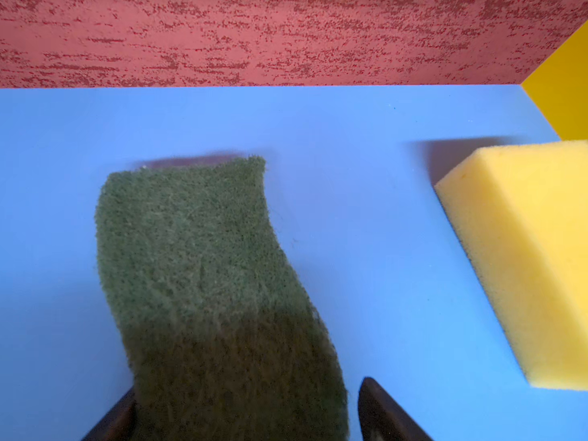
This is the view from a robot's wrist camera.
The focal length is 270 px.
With respect to the gripper tips, the lateral displacement of the shelved yellow sponge at pixel (547,267) is 117 mm to the right.
The gripper-frame move from the fingertips to the dark green sponge at pixel (206,272) is 18 mm to the left, 33 mm up and 22 mm forward.
Looking down the gripper's axis, the fingertips are behind the shelved yellow sponge at pixel (547,267) by 30 mm.
In the eye-in-hand camera, the up/down gap between the gripper's aim and the shelved yellow sponge at pixel (547,267) is 30 mm up.
